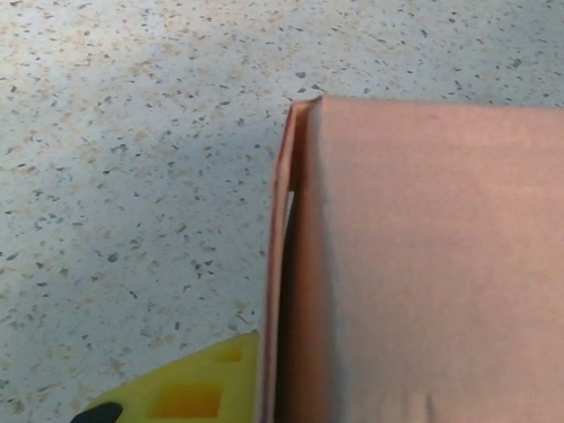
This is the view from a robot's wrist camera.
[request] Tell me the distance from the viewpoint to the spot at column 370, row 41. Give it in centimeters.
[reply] roughly 20.8 centimeters
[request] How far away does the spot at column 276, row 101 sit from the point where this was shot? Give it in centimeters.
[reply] roughly 18.3 centimeters
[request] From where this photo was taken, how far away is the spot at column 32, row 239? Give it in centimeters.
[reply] roughly 14.2 centimeters
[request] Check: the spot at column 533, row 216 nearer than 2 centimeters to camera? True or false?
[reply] false
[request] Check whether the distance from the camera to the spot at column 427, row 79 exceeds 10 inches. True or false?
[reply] false
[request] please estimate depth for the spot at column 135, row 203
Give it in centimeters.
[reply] roughly 15.3 centimeters
